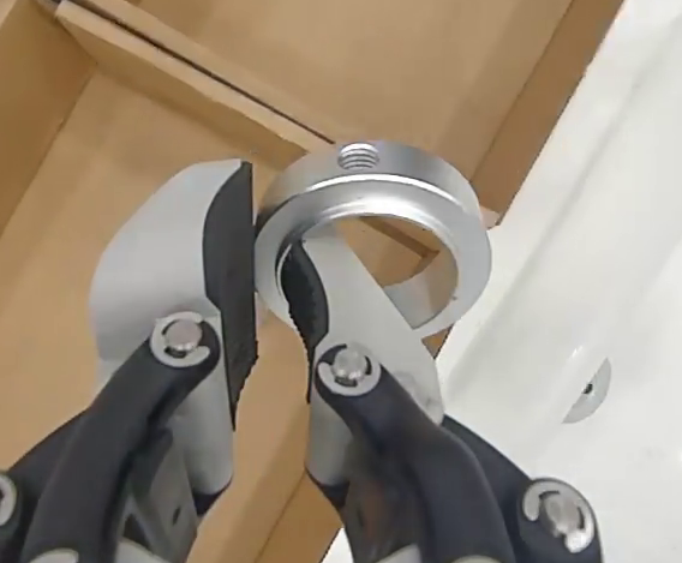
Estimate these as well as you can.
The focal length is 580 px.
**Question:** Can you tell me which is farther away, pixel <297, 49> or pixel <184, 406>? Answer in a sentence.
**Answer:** In this photo, of pixel <297, 49> and pixel <184, 406>, the more distant one is pixel <297, 49>.

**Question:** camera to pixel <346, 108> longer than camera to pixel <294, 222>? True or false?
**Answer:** True.

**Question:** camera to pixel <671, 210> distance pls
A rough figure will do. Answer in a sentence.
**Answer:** The distance from the camera to pixel <671, 210> is 33 centimetres.

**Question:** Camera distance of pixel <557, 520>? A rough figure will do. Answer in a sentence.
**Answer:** Pixel <557, 520> has a depth from the camera of 8 centimetres.

